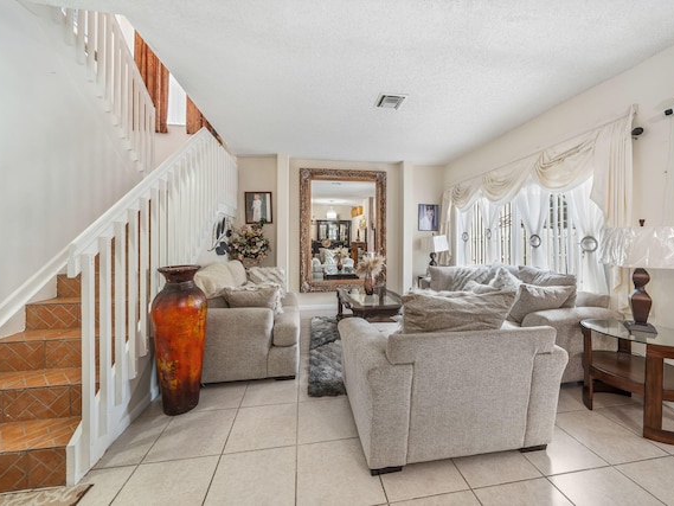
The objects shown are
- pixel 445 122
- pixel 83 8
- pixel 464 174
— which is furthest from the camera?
pixel 464 174

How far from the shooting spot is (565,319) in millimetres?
2243

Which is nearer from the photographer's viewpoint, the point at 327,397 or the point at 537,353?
the point at 537,353

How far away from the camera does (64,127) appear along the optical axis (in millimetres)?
2428

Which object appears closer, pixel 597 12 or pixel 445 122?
pixel 597 12

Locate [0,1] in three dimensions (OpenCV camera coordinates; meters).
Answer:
(-2.14, -1.61, 1.98)

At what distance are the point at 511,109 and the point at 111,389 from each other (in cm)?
419

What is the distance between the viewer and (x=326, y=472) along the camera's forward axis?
153 centimetres

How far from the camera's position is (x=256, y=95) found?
117 inches

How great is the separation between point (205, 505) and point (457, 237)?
4.91m

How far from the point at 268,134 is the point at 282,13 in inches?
87.5

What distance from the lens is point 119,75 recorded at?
2.95 m

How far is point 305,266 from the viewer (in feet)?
17.0

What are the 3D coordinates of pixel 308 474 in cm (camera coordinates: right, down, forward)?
(-14, 114, 152)

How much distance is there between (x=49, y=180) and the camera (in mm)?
2302

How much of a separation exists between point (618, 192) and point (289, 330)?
9.82 ft

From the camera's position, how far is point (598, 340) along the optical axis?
227cm

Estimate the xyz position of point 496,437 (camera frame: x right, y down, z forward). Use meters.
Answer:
(0.86, 0.99, 1.53)

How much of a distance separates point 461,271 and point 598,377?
230 cm

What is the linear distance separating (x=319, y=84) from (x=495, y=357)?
262cm

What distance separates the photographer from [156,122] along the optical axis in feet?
14.1

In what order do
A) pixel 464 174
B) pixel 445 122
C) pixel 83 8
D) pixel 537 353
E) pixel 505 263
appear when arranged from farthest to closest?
pixel 464 174 → pixel 505 263 → pixel 445 122 → pixel 83 8 → pixel 537 353
